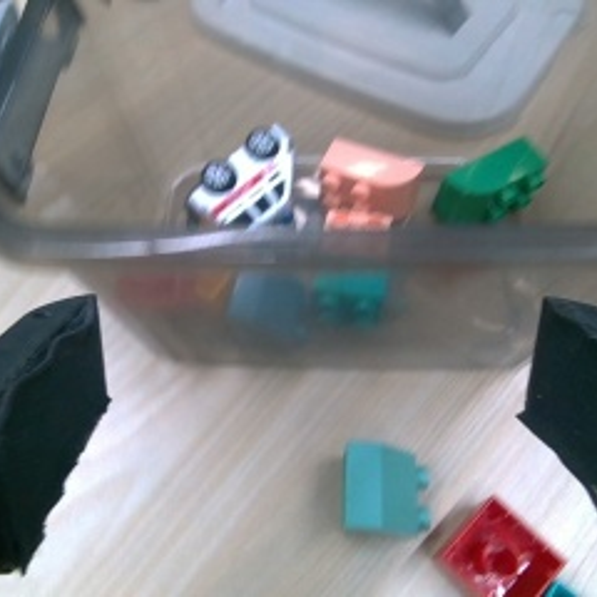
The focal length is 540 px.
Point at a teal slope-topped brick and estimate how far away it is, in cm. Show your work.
Location: (384, 481)
Edge pixels: (386, 446), (386, 533)
Apparent size = 533 − 446 = 87 px
Physical size ≈ 3.1 cm
Distance = focal length × physical size / apparent size = 540 × 3.1 / 87 = 19.2 cm
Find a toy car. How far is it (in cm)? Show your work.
Location: (240, 195)
Edge pixels: (202, 176), (292, 176)
Apparent size = 292 − 202 = 90 px
Physical size ≈ 4.4 cm
Distance = focal length × physical size / apparent size = 540 × 4.4 / 90 = 26.4 cm
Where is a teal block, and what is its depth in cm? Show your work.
Location: (347, 292)
Edge pixels: (314, 298), (384, 298)
Apparent size = 384 − 314 = 70 px
Physical size ≈ 2.2 cm
Distance = focal length × physical size / apparent size = 540 × 2.2 / 70 = 17.0 cm
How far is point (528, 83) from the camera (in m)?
0.323
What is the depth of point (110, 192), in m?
0.249
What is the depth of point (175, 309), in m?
0.201
